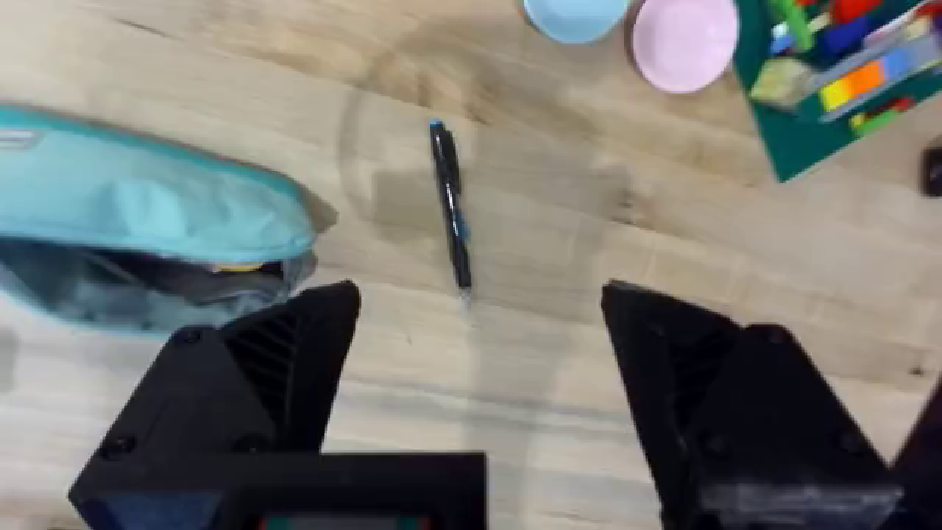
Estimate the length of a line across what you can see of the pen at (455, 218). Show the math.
Physical span: about 13.2 cm
Opposite edges: (438, 120), (468, 292)
Span in pixels = sqrt((468 - 438)^2 + (292 - 120)^2) = 175 px
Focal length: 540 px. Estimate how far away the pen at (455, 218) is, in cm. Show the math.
Distance from the camera = focal length * physical span / span in pixels = 540 * 13.2 / 175 = 40.7 cm
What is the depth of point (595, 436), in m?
0.49
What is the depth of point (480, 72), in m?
0.39
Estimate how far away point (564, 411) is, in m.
0.48
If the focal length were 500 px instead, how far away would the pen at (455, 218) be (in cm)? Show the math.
Distance from the camera = focal length * physical span / span in pixels = 500 * 13.2 / 175 = 37.7 cm
